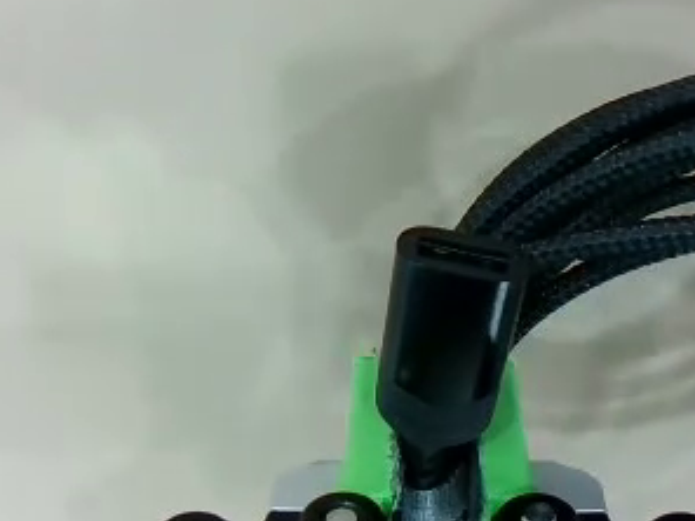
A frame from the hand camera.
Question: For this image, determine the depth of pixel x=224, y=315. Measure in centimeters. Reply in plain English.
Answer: In this image, the depth of pixel x=224, y=315 is roughly 17.9 cm.

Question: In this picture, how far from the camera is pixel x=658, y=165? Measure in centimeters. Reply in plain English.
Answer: The depth of pixel x=658, y=165 is 12.5 cm.

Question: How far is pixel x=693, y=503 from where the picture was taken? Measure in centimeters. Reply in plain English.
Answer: Pixel x=693, y=503 lies at roughly 20.5 cm from the camera.

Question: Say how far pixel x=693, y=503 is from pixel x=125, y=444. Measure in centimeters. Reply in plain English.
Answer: The vector from pixel x=693, y=503 to pixel x=125, y=444 has a length of 14.6 cm.

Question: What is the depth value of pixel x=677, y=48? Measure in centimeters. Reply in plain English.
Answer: The distance between the lens and pixel x=677, y=48 is 14.2 cm.

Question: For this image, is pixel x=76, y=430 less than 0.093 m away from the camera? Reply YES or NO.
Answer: NO

